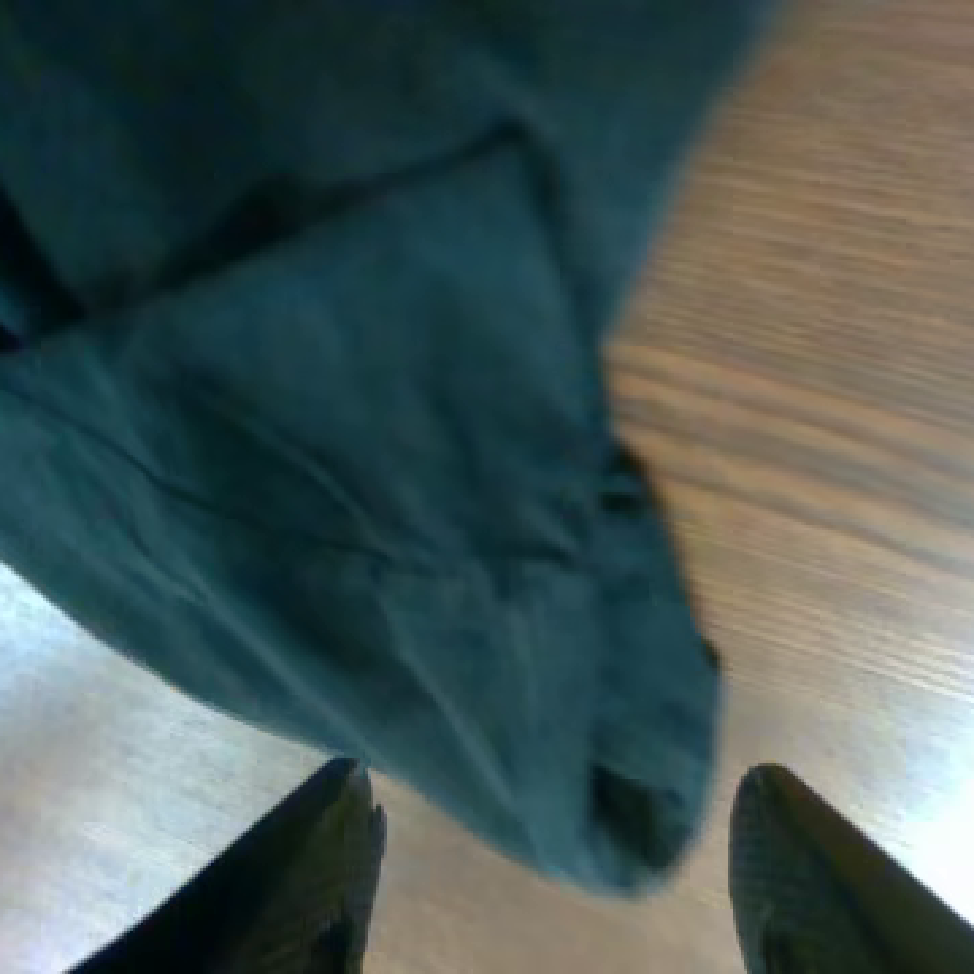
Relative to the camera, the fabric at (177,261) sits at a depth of 0.210 metres.
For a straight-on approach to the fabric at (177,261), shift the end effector 0.091 metres to the left and 0.033 metres up.
